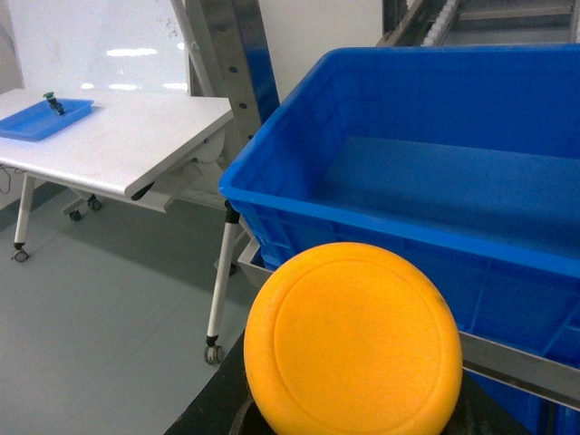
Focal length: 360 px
(1) Depth reading at the spot at pixel x=407, y=40?
Solution: 90.5 centimetres
(2) Depth of the spot at pixel x=294, y=176 from the viewer?
Solution: 52.6 centimetres
(3) distance camera the spot at pixel x=61, y=169
Solution: 94.8 centimetres
(4) Camera distance of the spot at pixel x=409, y=240?
Solution: 30.4 centimetres
